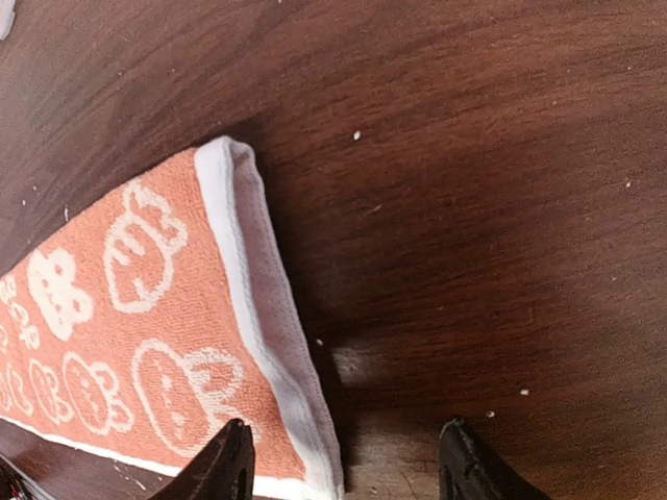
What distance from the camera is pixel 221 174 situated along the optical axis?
9.1 cm

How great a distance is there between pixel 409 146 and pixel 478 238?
30mm

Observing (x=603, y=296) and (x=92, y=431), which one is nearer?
(x=603, y=296)

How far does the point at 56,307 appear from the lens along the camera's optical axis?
0.142 m

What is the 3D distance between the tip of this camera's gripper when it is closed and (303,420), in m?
0.013

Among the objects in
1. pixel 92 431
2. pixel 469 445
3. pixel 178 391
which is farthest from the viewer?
pixel 92 431

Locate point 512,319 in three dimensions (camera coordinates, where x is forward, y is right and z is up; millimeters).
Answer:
(85, 46, -19)

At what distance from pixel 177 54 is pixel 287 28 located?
47 millimetres

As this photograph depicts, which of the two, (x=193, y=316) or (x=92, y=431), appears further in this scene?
(x=92, y=431)

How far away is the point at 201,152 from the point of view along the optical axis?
9.3 cm

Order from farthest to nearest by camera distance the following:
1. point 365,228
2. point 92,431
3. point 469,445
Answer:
1. point 92,431
2. point 365,228
3. point 469,445

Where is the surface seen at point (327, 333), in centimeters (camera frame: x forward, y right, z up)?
(10.2, -0.3, -2.5)

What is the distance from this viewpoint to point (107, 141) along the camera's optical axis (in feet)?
0.413

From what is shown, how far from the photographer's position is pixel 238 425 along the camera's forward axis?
0.278 feet

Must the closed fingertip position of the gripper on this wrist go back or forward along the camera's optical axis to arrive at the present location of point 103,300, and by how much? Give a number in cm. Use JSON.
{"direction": "forward", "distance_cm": 3.3}

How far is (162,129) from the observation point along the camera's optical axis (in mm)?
115

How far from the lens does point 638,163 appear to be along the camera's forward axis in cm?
6.8

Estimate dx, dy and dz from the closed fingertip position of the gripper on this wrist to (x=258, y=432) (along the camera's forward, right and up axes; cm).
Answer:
(1.3, -2.8, -0.7)

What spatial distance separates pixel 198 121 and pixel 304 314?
0.073 meters

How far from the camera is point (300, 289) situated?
103 mm

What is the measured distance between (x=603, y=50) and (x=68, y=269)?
0.219 metres

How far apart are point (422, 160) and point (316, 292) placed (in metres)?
0.047

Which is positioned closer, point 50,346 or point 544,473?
point 544,473

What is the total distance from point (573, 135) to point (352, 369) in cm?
9.0

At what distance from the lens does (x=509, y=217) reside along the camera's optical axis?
0.270ft

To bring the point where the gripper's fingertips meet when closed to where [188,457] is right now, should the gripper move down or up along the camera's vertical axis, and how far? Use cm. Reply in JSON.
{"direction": "down", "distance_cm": 3.3}

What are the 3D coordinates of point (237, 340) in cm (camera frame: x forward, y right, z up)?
(10.2, -3.1, -2.8)
